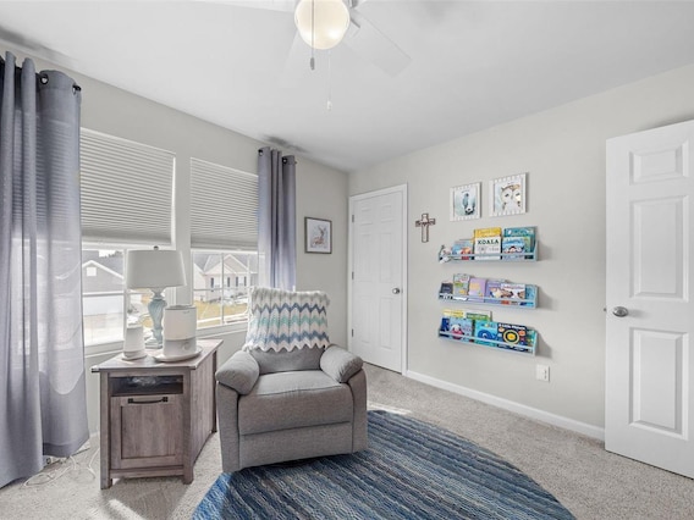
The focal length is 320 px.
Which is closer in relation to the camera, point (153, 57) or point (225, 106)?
point (153, 57)

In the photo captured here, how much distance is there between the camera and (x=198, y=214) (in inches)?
105

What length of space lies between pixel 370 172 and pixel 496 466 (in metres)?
2.99

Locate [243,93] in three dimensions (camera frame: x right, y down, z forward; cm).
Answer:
(-74, -118, 223)

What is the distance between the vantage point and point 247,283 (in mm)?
3089

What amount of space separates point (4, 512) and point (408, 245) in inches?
130

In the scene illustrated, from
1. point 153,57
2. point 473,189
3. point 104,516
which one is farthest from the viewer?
point 473,189

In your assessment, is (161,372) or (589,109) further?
(589,109)

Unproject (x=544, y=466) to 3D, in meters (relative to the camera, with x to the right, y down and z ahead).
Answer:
(1.17, 1.23, 1.96)

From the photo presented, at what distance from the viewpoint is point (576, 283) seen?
240cm

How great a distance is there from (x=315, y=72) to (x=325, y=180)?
178cm

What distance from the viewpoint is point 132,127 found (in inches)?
87.7

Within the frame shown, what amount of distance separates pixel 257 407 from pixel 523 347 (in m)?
2.05

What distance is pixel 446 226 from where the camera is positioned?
3.11 m

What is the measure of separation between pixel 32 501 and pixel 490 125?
3.87 metres

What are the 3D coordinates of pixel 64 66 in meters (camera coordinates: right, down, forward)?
(-1.76, -1.20, 1.90)

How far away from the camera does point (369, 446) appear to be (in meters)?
2.10

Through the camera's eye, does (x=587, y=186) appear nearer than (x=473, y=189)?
Yes

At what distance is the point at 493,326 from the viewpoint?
2745 millimetres

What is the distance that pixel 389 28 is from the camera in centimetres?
166

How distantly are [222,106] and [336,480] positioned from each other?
2645 mm

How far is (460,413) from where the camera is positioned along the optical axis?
8.66 feet

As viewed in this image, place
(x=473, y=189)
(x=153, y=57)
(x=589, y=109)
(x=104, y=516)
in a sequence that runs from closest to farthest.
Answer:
(x=104, y=516) → (x=153, y=57) → (x=589, y=109) → (x=473, y=189)
